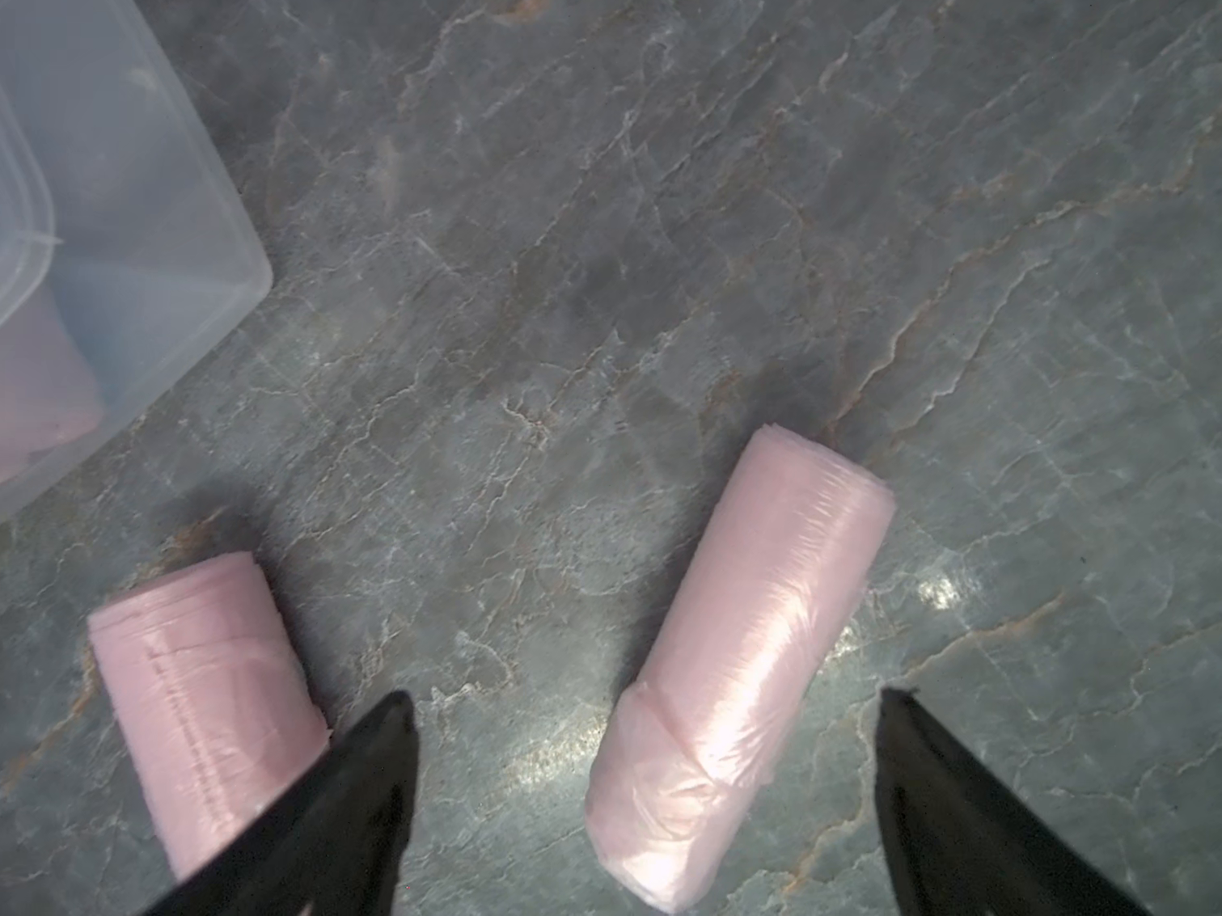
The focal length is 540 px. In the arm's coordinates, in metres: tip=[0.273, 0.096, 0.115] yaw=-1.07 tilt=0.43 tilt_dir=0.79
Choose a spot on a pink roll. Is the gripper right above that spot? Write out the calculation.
Pink roll: pixel (741, 642)
Spot straight below the gripper: (677, 553)
Gap right in the picture ≈ 0.021 m
Gap up in the picture ≈ -0.012 m
Picture right, in the arm's axes = (cos(yaw), sin(yaw)) = (cos(-1.07), sin(-1.07)) = (0.480, -0.877)
Picture up, in the arm's axes = (-sin(yaw), cos(yaw)) = (0.877, 0.480)
Move = gap right · picture right + gap up · picture up = 0.021 · (0.480, -0.877) + (-0.012) · (0.877, 0.480) = (0.000, -0.024) m
Target = tip + move = (0.273, 0.096) + (0.000, -0.024) = (0.273, 0.072) m
Distance to move = √(0.000² + (-0.024)²) = 0.024 m
Lined up (within 0.02 m)? 0.024 ≥ 0.02, so no
